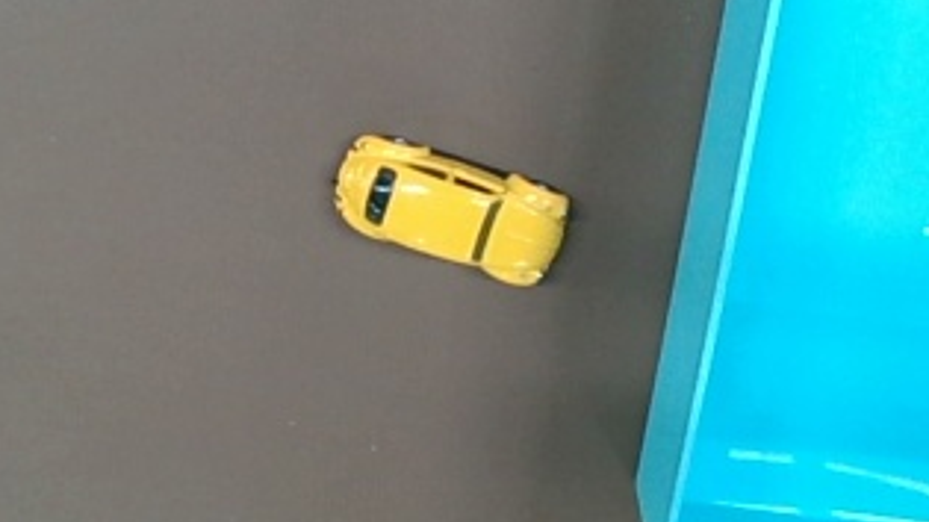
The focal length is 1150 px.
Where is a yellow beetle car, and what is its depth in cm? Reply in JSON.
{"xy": [402, 193], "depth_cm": 50.4}
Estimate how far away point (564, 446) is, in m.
0.562
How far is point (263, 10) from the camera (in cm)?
51.7
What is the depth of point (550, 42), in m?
0.513
